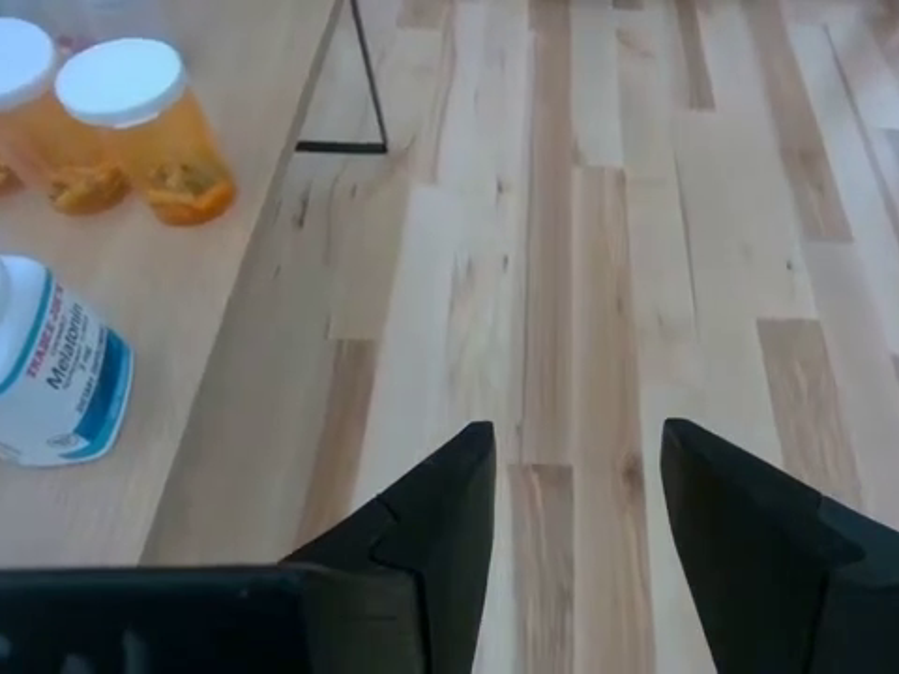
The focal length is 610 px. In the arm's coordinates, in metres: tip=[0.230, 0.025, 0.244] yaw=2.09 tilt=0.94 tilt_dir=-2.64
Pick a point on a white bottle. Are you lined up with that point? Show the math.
White bottle: pixel (23, 362)
Going straight down, the gripper lands at: (533, 647)
Offset right in the picture ≈ -0.156 m
Offset up in the picture ≈ 0.049 m
Picture right, in the arm's axes = (cos(yaw), sin(yaw)) = (cos(2.09), sin(2.09)) = (-0.496, 0.868)
Picture up, in the arm's axes = (-sin(yaw), cos(yaw)) = (-0.868, -0.496)
Move = offset right · picture right + offset up · picture up = -0.156 · (-0.496, 0.868) + 0.049 · (-0.868, -0.496) = (0.035, -0.160) m
Goal = tip + move = (0.230, 0.025) + (0.035, -0.160) = (0.265, -0.135) m
Length of the move = √(0.035² + (-0.160)²) = 0.164 m
Lined up (within 0.02 m)? 0.164 ≥ 0.02, so no
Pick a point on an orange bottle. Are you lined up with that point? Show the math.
Orange bottle: pixel (124, 92)
Going straight down, the gripper lands at: (533, 647)
Offset right in the picture ≈ -0.158 m
Offset up in the picture ≈ 0.158 m
Picture right, in the arm's axes = (cos(yaw), sin(yaw)) = (cos(2.09), sin(2.09)) = (-0.496, 0.868)
Picture up, in the arm's axes = (-sin(yaw), cos(yaw)) = (-0.868, -0.496)
Move = offset right · picture right + offset up · picture up = -0.158 · (-0.496, 0.868) + 0.158 · (-0.868, -0.496) = (-0.059, -0.216) m
Goal = tip + move = (0.230, 0.025) + (-0.059, -0.216) = (0.171, -0.191) m
Length of the move = √((-0.059)² + (-0.216)²) = 0.224 m
Lined up (within 0.02 m)? 0.224 ≥ 0.02, so no
